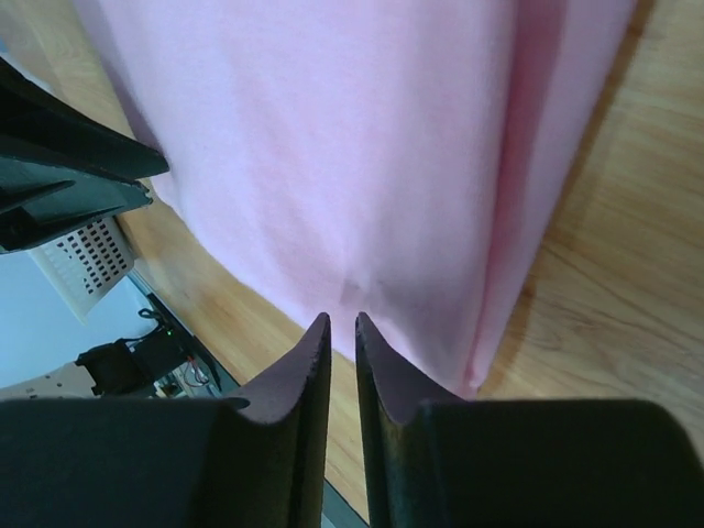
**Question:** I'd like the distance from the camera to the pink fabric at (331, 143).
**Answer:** 13.1 centimeters

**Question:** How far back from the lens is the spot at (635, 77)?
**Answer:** 7.6 centimeters

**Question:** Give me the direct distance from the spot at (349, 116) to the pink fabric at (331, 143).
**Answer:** 1.4 centimeters

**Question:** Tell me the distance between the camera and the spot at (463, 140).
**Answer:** 9.4 centimeters

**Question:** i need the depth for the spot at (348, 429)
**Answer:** 30.6 centimeters

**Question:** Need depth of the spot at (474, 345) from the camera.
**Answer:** 13.3 centimeters

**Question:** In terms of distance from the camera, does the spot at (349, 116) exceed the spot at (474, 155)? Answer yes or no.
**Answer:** yes

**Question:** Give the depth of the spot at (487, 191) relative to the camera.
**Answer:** 9.8 centimeters

